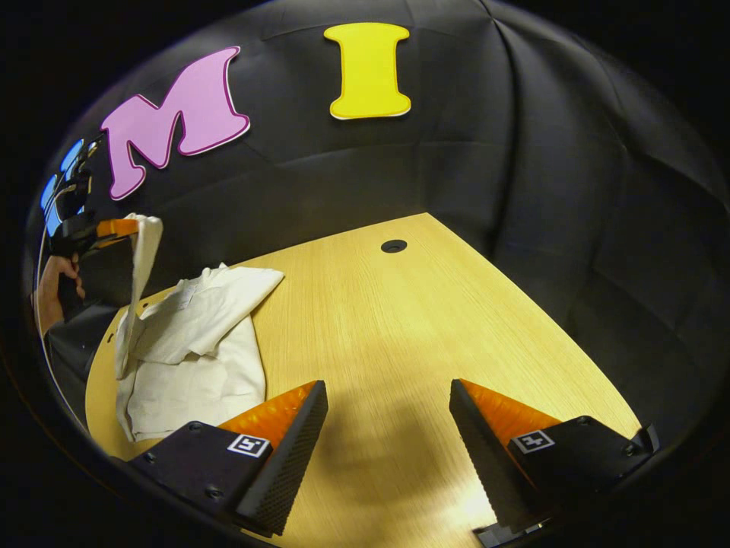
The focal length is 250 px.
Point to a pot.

The camera can't see the pot from here.

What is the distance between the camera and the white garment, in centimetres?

Around 31.1 cm.

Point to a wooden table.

(x=399, y=334)

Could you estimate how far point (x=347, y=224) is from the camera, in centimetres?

Around 60.5 cm.

